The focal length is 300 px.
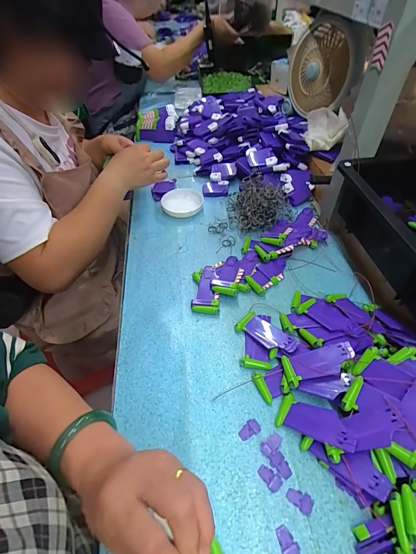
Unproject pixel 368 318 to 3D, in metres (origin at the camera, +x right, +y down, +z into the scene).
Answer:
(0.231, 0.060, 0.428)

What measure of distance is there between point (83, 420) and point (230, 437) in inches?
6.74

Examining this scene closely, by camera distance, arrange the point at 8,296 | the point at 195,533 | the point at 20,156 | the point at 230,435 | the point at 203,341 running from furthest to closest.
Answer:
the point at 8,296 > the point at 20,156 > the point at 203,341 > the point at 230,435 > the point at 195,533

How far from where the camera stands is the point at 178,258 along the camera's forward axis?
566 mm

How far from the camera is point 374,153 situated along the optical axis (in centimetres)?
48.0

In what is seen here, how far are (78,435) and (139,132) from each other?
34.43 inches

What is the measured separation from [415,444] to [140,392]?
1.030 feet

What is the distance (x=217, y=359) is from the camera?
42.6cm

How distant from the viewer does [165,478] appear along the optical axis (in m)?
0.213

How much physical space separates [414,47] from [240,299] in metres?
0.408

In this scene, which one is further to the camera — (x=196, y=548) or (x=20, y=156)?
(x=20, y=156)

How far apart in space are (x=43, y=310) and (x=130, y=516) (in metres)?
0.606

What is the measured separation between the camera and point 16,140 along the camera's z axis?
494mm

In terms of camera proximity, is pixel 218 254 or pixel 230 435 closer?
pixel 230 435

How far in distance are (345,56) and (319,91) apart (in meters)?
0.081

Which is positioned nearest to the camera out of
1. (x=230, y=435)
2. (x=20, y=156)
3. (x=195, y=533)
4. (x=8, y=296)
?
(x=195, y=533)

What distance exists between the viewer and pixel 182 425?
0.369m

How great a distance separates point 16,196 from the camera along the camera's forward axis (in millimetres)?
477

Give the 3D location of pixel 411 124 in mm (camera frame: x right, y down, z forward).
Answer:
(382, -286, 557)

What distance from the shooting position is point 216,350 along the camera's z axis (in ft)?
1.428

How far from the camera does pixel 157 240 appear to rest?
603 millimetres

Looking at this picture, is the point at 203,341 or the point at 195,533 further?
the point at 203,341

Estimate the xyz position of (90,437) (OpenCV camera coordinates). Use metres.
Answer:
(-0.113, 0.155, 0.288)
